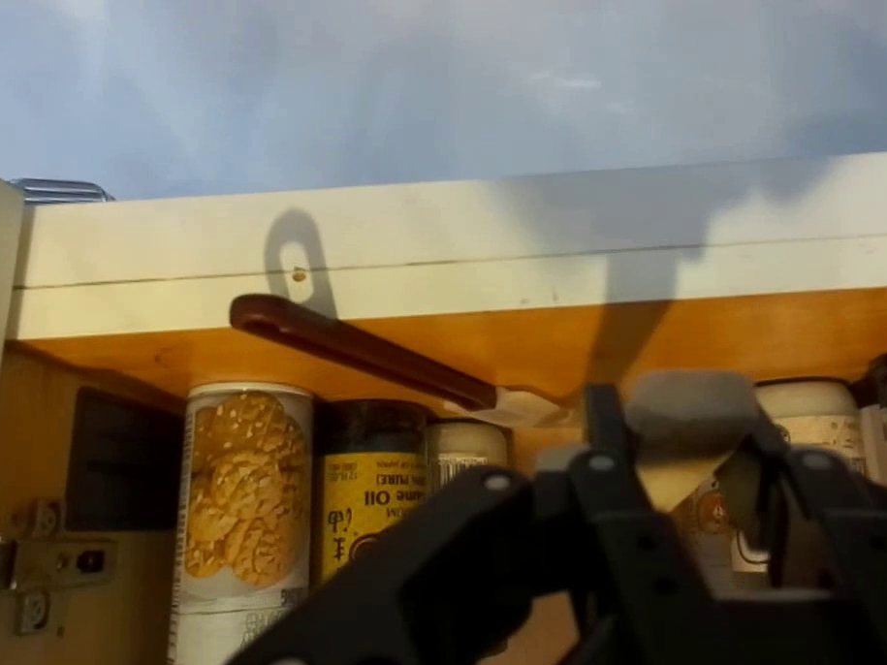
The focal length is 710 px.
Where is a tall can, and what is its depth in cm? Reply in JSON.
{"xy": [240, 549], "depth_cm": 30.2}
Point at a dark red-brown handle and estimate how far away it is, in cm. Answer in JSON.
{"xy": [267, 316], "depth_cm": 21.3}
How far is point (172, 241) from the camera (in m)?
0.254
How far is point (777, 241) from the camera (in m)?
0.244
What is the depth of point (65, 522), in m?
0.277
